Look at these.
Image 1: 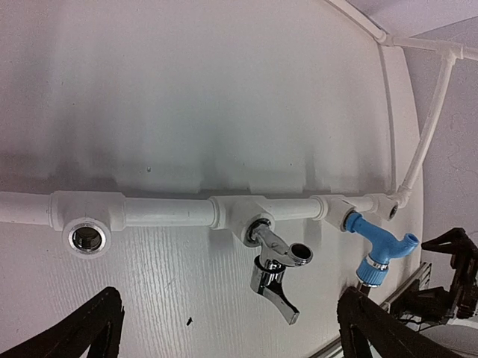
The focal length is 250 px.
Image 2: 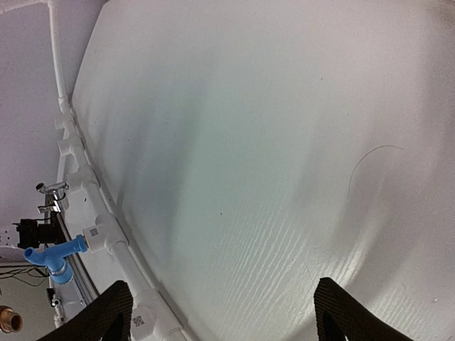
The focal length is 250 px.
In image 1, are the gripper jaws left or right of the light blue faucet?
left
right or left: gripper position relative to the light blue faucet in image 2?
right
